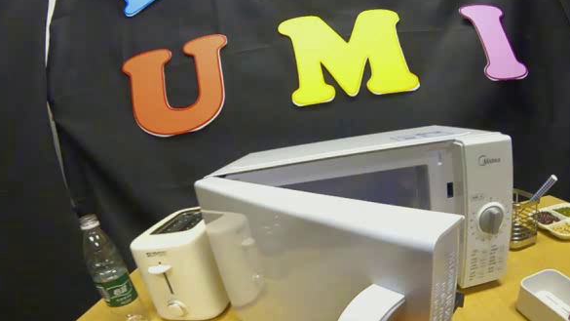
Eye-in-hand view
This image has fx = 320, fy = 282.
Along the viewing direction, how far away is the surface at (398, 218)? Answer in inches. Digits only. -> 5.3
How distant is the surface at (240, 68) from the surface at (240, 107)? Answer in inches. Digits only. -> 4.7
Give me the range from the camera to the surface at (378, 86). Answer in inches. Digits only. -> 29.9
camera to the surface at (459, 178) longer than camera to the surface at (240, 107)? Yes or no? -> No.
What's the distance from my viewpoint to the surface at (469, 49)? Answer in inches. Digits only. -> 27.6
In the actual world, the surface at (378, 86) is how far from the surface at (469, 49)? Answer in inches. Digits only. -> 11.8
